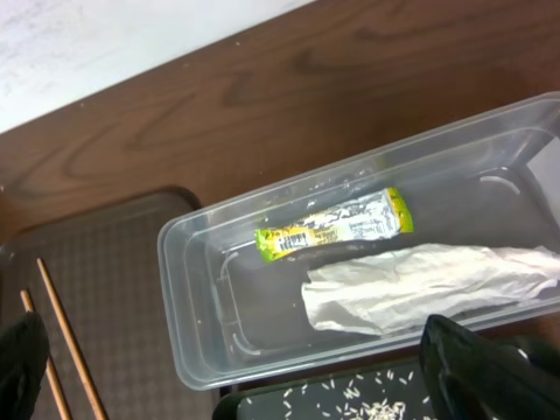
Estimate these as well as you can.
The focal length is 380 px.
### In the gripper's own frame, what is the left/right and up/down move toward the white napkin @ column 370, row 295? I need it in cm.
right 11.9 cm; down 13.0 cm

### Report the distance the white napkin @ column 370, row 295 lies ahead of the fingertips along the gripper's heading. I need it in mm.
190 mm

